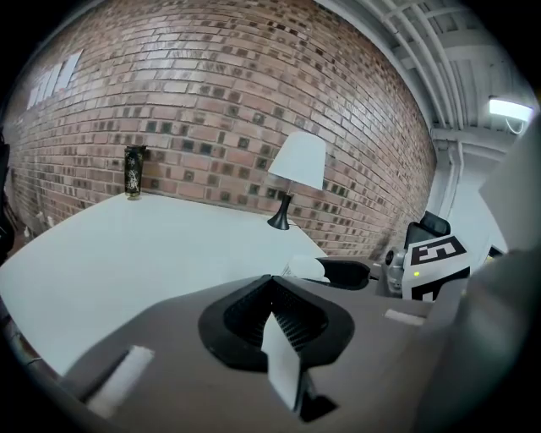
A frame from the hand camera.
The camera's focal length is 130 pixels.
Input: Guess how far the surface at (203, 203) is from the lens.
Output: 528 mm
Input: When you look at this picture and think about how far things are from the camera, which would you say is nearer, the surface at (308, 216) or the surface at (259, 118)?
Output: the surface at (259, 118)
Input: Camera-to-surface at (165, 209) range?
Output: 372 mm
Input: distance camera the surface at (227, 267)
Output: 244 mm
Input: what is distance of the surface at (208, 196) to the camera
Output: 527 mm
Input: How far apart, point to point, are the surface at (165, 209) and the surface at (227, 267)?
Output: 333 mm
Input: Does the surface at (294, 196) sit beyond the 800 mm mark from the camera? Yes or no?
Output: no
